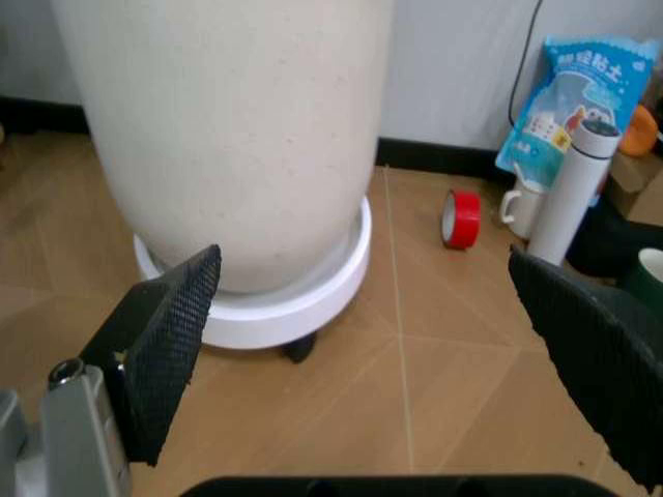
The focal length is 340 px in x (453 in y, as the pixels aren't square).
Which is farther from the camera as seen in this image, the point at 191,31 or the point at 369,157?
the point at 369,157

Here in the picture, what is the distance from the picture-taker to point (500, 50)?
2.475 feet

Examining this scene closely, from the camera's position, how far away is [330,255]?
481 mm

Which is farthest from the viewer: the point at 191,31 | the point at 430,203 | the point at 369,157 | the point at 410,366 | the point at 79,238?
the point at 430,203

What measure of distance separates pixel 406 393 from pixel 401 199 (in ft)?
1.323

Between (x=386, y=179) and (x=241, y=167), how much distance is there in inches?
23.05

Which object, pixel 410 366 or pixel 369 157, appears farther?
pixel 410 366

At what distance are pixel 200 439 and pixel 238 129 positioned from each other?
316mm

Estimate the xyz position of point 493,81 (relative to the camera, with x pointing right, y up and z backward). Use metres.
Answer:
(0.390, 0.304, -0.786)

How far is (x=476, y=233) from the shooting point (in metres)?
0.658

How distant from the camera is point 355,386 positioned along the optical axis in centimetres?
50.4

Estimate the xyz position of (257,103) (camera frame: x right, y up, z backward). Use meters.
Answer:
(-0.065, 0.101, -0.303)

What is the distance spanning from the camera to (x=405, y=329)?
0.574 metres

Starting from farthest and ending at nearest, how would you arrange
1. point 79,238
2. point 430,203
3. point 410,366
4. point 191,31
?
1. point 430,203
2. point 79,238
3. point 410,366
4. point 191,31

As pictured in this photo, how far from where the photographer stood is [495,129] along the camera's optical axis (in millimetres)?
839

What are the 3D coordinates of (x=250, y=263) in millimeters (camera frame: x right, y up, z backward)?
(-94, -10, -398)

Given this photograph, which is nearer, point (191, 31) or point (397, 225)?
point (191, 31)

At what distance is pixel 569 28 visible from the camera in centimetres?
72.3

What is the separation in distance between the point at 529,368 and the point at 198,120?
558 mm

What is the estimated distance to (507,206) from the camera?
72.2cm

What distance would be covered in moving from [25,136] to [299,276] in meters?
0.927

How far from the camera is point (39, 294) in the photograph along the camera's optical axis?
0.572 meters

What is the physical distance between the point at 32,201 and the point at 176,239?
0.595 m
